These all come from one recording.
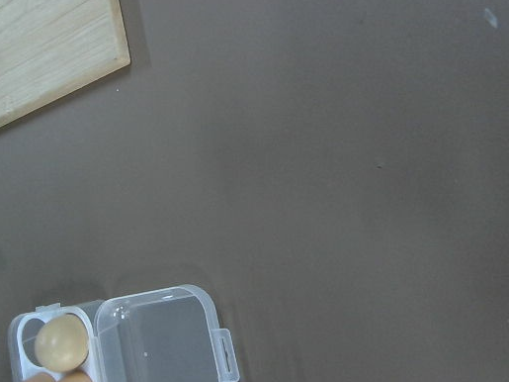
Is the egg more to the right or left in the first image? left
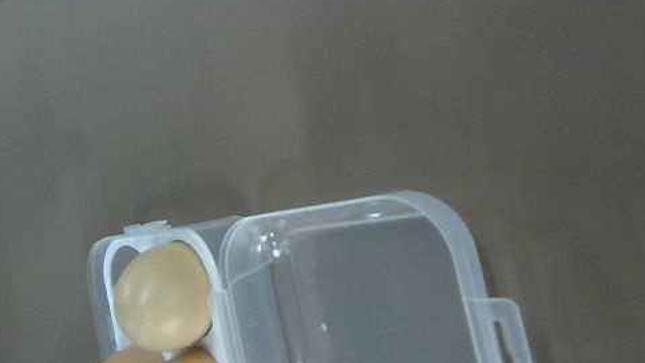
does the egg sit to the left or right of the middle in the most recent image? left
